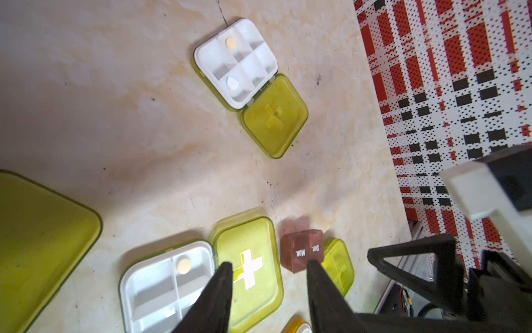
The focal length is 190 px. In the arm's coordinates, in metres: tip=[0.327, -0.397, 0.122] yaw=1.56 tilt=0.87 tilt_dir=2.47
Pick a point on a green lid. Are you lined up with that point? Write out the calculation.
Green lid: pixel (244, 244)
Where the gripper would land if lowered vertically: (206, 239)
Gap right in the picture ≈ 0.046 m
Gap up in the picture ≈ -0.011 m
Picture right, in the arm's axes = (cos(yaw), sin(yaw)) = (cos(1.56), sin(1.56)) = (0.011, 1.000)
Picture up, in the arm's axes = (-sin(yaw), cos(yaw)) = (-1.000, 0.011)
Move = gap right · picture right + gap up · picture up = 0.046 · (0.011, 1.000) + (-0.011) · (-1.000, 0.011) = (0.012, 0.046) m
Target = tip + move = (0.327, -0.397) + (0.012, 0.046) = (0.339, -0.351) m
Length of the move = √(0.012² + 0.046²) = 0.048 m
Lined up (within 0.02 m)? 0.048 ≥ 0.02, so no
